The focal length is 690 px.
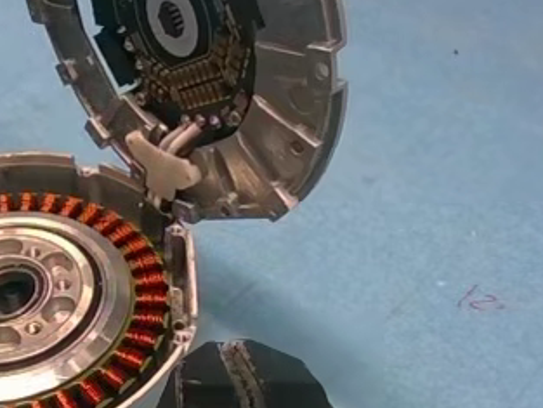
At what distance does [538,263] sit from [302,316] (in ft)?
0.251

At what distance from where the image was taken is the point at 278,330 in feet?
0.637

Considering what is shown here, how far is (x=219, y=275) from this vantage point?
208 millimetres

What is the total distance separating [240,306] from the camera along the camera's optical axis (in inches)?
7.85

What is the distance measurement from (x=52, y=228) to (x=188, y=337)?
53mm

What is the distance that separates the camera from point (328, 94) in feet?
0.413

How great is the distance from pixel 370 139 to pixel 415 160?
1.8 centimetres

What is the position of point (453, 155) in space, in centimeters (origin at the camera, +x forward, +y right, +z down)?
(26.1, 6.3, -1.6)

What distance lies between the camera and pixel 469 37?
1.070ft

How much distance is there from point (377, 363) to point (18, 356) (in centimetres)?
9.6

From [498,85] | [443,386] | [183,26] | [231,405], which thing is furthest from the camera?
[498,85]

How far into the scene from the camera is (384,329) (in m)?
0.199

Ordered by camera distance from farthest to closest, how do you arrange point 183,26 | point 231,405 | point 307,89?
1. point 183,26
2. point 307,89
3. point 231,405

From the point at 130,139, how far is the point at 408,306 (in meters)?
0.093

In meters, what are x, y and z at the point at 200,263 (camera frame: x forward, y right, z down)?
(0.211, -0.022, 0.018)

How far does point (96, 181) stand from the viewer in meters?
0.190

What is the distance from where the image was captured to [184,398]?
0.256 ft

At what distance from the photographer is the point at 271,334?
0.193 metres

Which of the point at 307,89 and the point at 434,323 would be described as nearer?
the point at 307,89

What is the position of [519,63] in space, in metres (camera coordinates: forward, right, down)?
(0.312, 0.100, -0.056)

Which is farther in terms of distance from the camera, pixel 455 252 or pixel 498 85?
pixel 498 85

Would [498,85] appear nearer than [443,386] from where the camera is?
No
